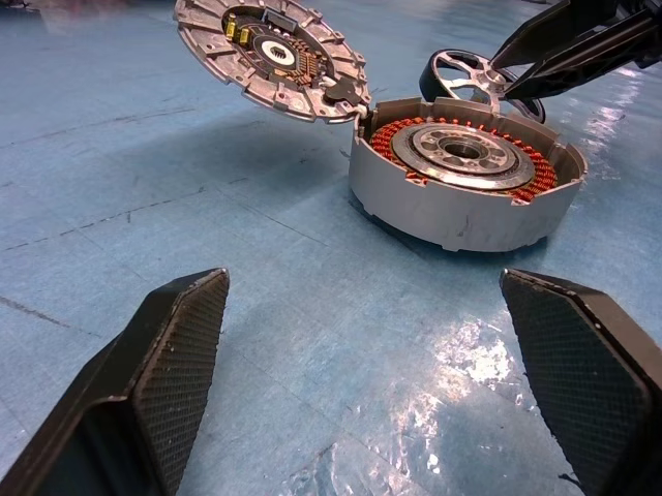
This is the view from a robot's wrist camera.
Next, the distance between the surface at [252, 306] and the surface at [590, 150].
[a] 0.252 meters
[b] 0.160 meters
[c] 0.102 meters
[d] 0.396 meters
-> [a]
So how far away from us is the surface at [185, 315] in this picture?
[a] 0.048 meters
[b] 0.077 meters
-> [b]
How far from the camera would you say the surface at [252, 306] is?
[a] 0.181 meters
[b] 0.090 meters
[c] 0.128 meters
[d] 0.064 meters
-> [c]
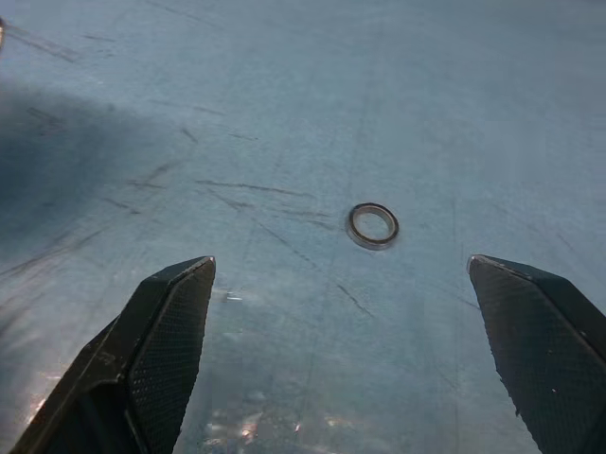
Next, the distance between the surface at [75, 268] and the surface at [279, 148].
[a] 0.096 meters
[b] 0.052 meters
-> [a]
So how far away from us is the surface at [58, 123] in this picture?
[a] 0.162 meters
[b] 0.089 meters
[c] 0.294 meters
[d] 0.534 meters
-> [a]
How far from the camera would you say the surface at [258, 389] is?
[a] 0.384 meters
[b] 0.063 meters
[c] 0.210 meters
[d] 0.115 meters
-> [d]
